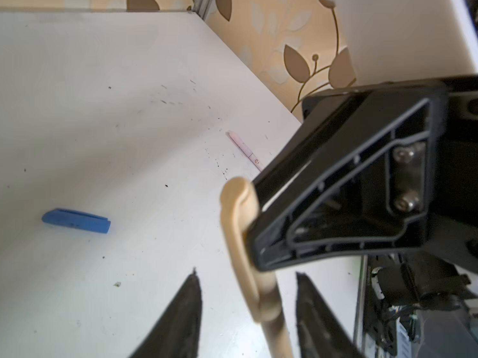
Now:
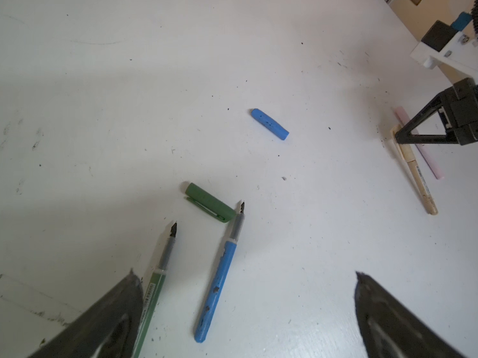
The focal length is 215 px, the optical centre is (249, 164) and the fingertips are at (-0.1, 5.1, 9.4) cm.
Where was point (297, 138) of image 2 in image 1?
[126, 220]
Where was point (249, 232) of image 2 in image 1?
out of view
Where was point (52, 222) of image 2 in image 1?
out of view
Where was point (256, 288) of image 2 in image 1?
out of view
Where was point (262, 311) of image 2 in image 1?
out of view
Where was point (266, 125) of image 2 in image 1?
[73, 226]
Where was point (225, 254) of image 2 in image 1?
out of view
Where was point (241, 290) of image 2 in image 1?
out of view
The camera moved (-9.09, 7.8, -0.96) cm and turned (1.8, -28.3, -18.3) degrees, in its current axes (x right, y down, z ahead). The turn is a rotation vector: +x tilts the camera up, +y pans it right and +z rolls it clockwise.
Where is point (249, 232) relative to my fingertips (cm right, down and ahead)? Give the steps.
Match in image 1: out of view, so can't triangulate
Estimated depth ≈ 23.7 cm
Right of the camera ≈ 0.0 cm
Down from the camera ≈ 7.0 cm
Offset = (right, down, depth) − fingertips = (0.0, 7.0, 23.7) − (-0.1, 5.1, 9.4) = (0.1, 1.9, 14.3) cm
Between the fingers? no
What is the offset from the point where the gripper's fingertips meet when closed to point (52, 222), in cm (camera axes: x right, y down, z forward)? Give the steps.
Match in image 1: out of view, so can't triangulate
Estimated depth ≈ 19.1 cm
Right of the camera ≈ -17.5 cm
Down from the camera ≈ 4.8 cm
Offset = (right, down, depth) − fingertips = (-17.5, 4.8, 19.1) − (-0.1, 5.1, 9.4) = (-17.4, -0.3, 9.7) cm
Between the fingers? no
